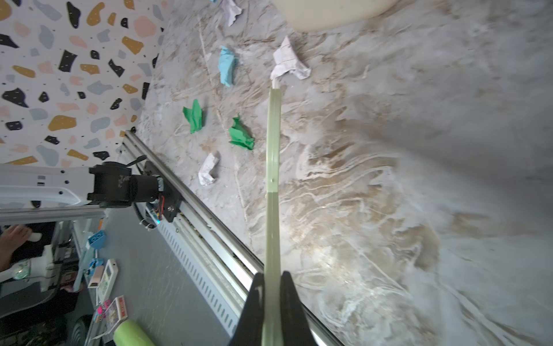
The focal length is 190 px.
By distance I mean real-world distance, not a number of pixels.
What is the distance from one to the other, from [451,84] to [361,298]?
0.250 meters

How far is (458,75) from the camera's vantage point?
8.20 inches

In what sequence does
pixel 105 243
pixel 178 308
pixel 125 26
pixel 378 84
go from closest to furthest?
pixel 378 84
pixel 178 308
pixel 125 26
pixel 105 243

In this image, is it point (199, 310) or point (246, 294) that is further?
point (199, 310)

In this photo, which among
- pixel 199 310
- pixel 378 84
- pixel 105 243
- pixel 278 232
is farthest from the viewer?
pixel 105 243

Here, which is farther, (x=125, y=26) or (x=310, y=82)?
(x=125, y=26)

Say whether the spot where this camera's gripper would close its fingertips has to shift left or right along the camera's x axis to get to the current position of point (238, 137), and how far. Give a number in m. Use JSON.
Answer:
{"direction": "left", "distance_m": 0.060}

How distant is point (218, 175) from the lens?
1.309 feet

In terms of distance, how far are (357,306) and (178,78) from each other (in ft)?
1.962

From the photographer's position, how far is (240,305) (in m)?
0.334

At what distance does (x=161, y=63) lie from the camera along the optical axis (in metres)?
0.583

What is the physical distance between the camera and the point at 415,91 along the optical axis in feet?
0.746

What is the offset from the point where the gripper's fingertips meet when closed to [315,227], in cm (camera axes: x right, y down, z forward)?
(6.3, 2.4, 18.3)

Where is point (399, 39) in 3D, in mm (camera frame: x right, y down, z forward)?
(159, -154, 242)

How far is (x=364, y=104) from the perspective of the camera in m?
0.257

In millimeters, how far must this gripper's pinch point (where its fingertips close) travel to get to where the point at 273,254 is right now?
12

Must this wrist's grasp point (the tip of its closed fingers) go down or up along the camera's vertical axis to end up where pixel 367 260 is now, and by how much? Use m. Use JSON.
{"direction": "down", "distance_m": 0.052}

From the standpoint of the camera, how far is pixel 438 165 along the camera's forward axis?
21.0 centimetres

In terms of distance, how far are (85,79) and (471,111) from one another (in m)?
0.847

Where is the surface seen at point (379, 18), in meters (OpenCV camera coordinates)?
(0.143, -0.189, 0.257)

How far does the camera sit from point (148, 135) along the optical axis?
0.586 metres

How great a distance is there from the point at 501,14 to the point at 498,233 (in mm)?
202

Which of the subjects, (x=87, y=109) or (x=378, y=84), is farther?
(x=87, y=109)

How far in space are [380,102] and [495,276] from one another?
0.198 m

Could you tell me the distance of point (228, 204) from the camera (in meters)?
0.376

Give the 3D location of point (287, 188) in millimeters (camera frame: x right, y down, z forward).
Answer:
(24, 26, 309)

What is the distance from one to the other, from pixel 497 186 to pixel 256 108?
32.5 cm
